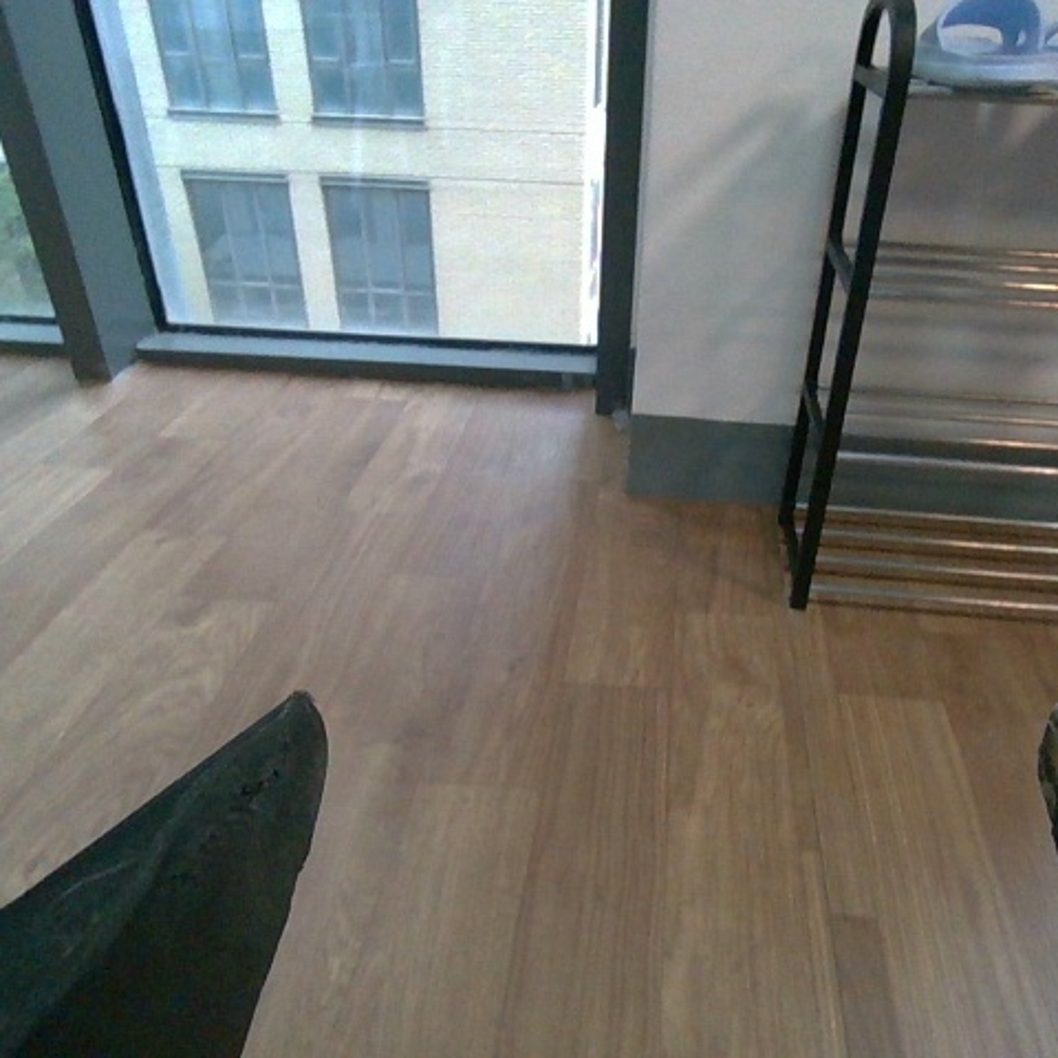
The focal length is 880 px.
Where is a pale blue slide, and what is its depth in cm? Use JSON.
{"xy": [981, 42], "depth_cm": 70.0}
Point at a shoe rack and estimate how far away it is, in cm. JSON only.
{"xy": [1010, 567], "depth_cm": 102.7}
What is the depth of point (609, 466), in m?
1.20
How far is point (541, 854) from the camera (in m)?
0.68
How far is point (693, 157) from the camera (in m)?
0.98
